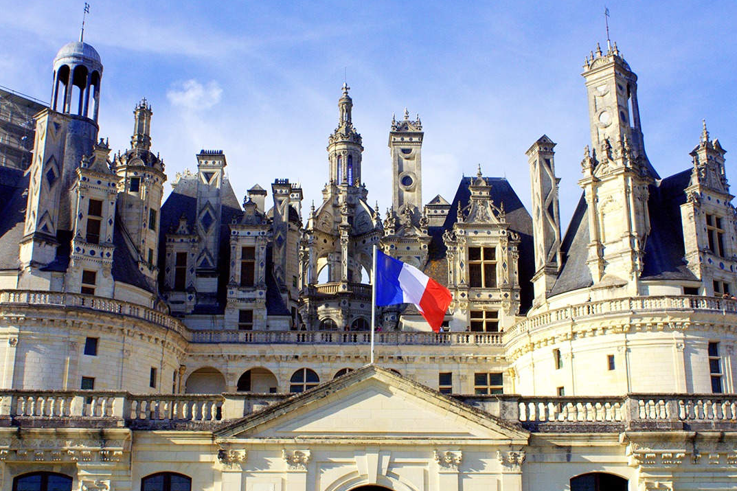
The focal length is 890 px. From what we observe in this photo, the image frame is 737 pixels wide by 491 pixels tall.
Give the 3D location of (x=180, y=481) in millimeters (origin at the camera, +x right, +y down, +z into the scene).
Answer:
(-4638, 5805, 21938)

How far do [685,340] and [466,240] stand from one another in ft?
38.6

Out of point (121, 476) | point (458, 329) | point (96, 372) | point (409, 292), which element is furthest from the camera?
point (458, 329)

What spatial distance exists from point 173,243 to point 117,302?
333 inches

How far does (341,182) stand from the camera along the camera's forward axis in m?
64.4

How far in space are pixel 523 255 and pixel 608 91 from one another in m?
8.60

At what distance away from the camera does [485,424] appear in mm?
21944

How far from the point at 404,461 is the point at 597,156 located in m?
22.3

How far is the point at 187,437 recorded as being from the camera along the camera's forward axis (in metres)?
21.9

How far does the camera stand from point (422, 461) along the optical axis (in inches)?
864

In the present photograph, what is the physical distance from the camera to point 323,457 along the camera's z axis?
21.9m

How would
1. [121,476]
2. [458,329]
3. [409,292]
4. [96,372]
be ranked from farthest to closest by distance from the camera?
[458,329], [96,372], [409,292], [121,476]

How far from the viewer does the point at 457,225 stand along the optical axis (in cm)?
4221

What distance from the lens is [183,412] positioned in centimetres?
2237

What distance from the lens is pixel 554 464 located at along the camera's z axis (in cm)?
2201

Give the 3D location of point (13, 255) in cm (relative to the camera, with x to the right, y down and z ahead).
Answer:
(-1438, 42, 3590)

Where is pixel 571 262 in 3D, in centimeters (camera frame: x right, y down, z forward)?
(872, 74, 3860)

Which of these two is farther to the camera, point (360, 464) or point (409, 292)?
point (409, 292)

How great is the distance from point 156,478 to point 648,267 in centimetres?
2193

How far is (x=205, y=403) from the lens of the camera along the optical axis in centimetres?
2249

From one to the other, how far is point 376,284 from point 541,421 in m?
7.33

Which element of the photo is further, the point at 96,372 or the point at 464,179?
the point at 464,179

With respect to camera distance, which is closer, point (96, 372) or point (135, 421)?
point (135, 421)
